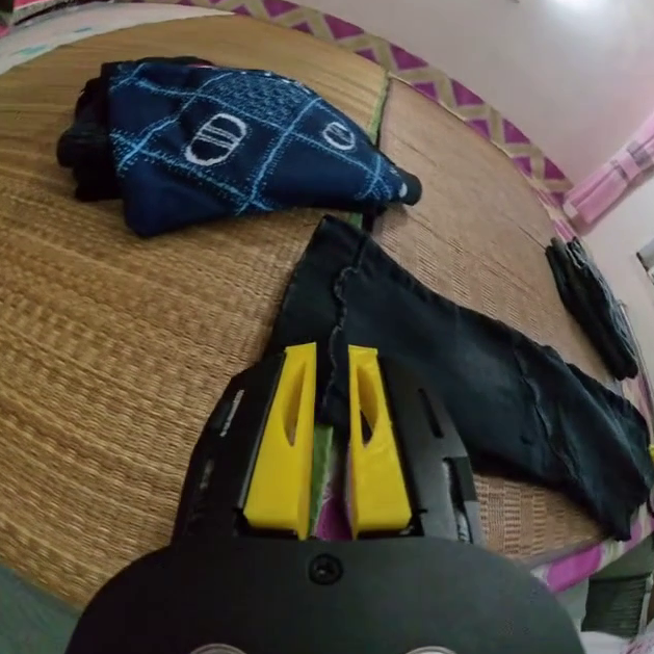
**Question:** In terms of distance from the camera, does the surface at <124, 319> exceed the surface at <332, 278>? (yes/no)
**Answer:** no

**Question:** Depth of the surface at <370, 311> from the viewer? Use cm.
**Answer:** Close to 33.9 centimetres.

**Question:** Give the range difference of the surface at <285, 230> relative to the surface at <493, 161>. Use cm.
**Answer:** Roughly -101.2 centimetres.

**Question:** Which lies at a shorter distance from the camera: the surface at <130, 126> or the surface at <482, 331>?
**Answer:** The surface at <130, 126> is nearer.

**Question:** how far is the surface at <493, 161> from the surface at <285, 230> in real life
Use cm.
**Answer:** Roughly 164.5 centimetres.

